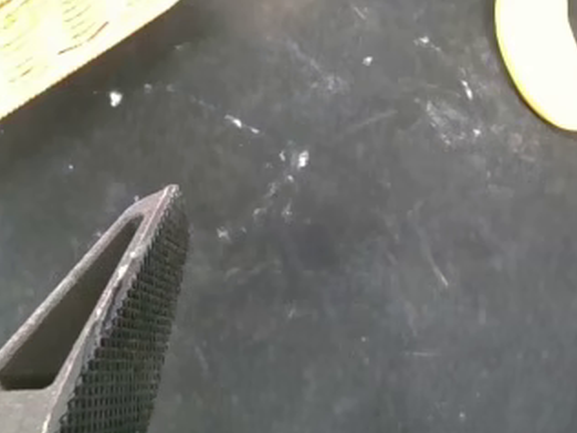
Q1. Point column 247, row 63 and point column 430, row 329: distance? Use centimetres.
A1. ~15.7 cm

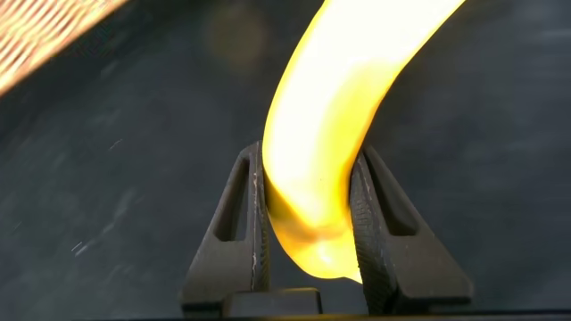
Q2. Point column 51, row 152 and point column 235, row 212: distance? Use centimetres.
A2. ~15.8 cm

